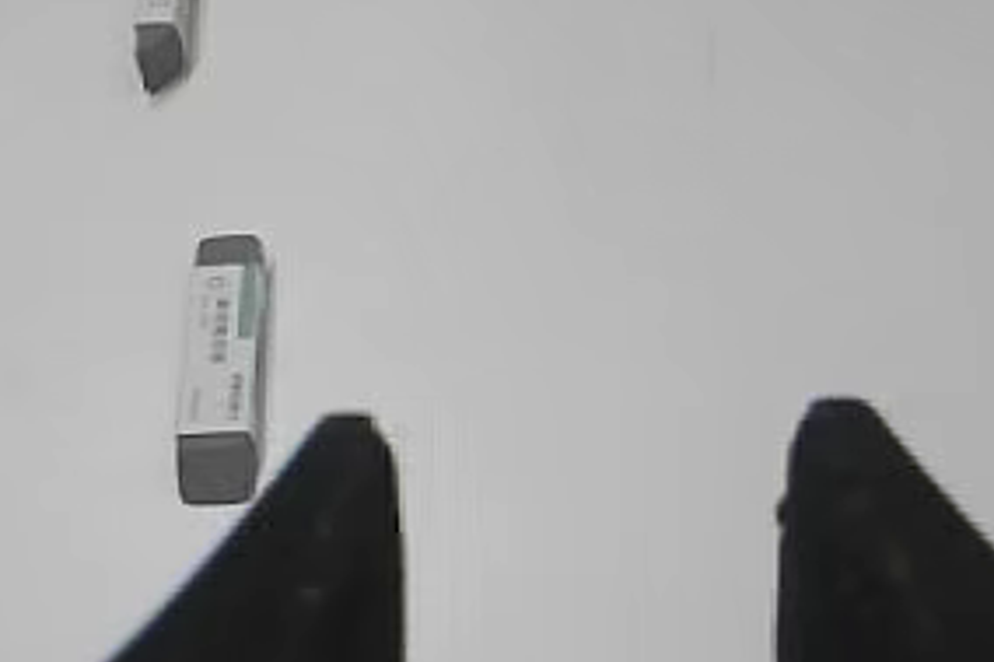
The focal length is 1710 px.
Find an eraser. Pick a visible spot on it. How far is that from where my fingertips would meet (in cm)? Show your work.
Where the fingertips would meet: pixel (600, 549), depth ≈ 12.1 cm
Eraser: pixel (218, 369), depth ≈ 36.1 cm
Forward = object depth - fingertip depth = 36.1 - 12.1 = 24.0 cm
Right of the fingertips ≈ -8.2 cm
Down from the fingertips ≈ 1.3 cm
Total distance = √(forward² + right² + down²) = √(24.0² + (-8.2)² + 1.3²) = 25.4 cm
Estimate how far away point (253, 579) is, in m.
0.09
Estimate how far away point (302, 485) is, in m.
0.10
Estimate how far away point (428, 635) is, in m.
0.34
